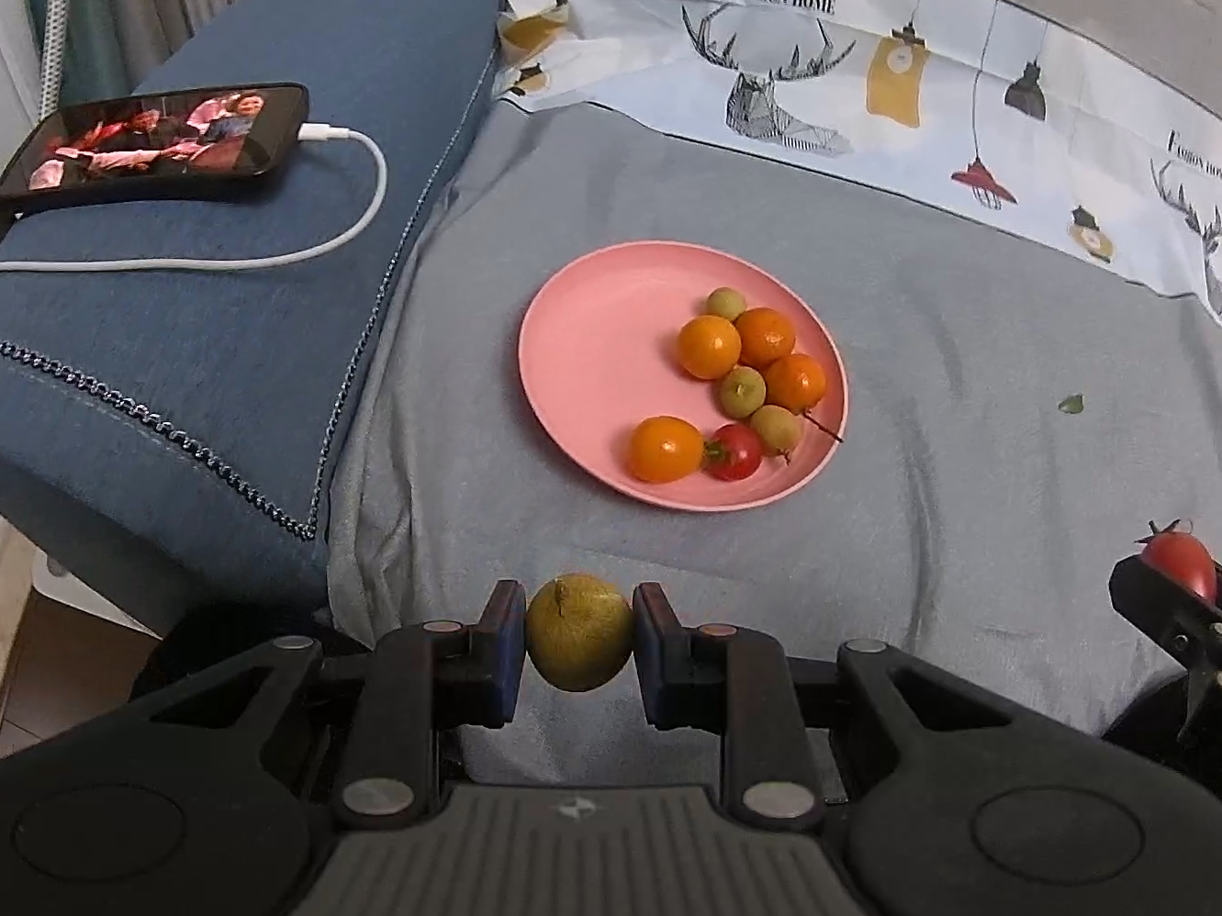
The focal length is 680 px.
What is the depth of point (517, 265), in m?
0.443
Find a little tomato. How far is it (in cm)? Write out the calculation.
Location: (734, 451)
Edges: (734, 424), (734, 481)
Size in the image = 481 − 424 = 57 px
Real size ≈ 3.1 cm
Distance = focal length × real size / size in the image = 680 × 3.1 / 57 = 37.0 cm
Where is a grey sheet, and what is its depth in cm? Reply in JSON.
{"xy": [922, 333], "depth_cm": 46.5}
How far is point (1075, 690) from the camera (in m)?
0.316
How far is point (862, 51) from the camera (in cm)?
59.5
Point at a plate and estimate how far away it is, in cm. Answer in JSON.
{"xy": [589, 333], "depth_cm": 42.2}
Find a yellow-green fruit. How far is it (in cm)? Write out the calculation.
Location: (579, 631)
Edges: (580, 573), (580, 692)
Size in the image = 692 − 573 = 119 px
Real size ≈ 2.3 cm
Distance = focal length × real size / size in the image = 680 × 2.3 / 119 = 13.1 cm
